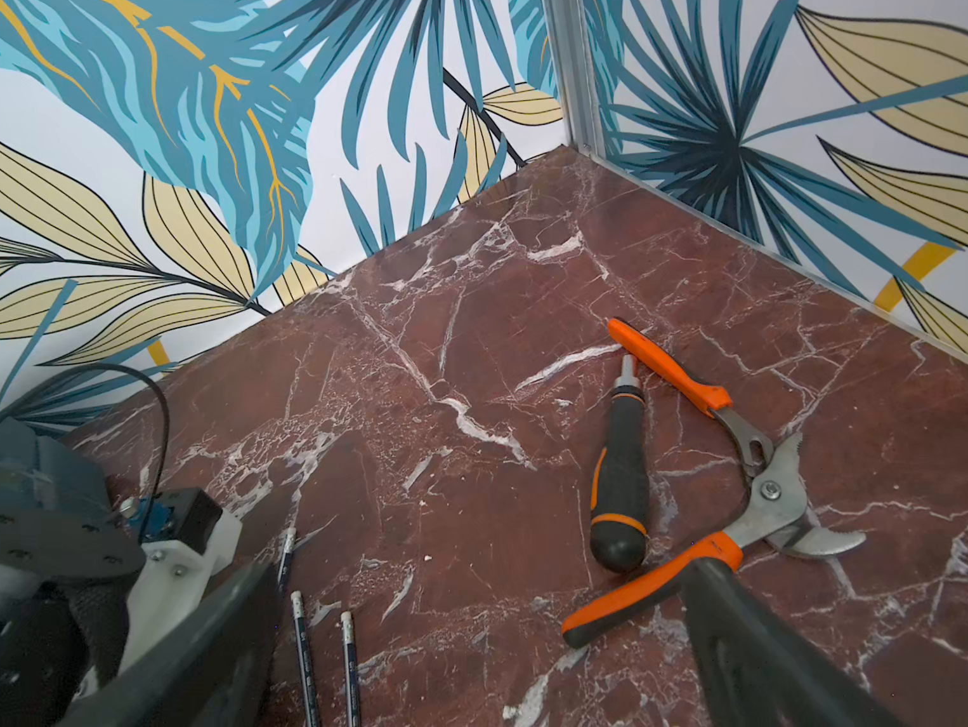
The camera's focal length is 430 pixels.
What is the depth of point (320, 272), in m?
0.63
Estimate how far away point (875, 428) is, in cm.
27.1
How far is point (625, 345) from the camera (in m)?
0.36
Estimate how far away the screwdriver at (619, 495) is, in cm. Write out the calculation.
Physical size ≈ 13.0 cm
Edges: (619, 377), (619, 572)
Apparent size = 572 − 377 = 195 px
Depth = focal length × physical size ÷ apparent size = 430 × 13.0 ÷ 195 = 28.7 cm
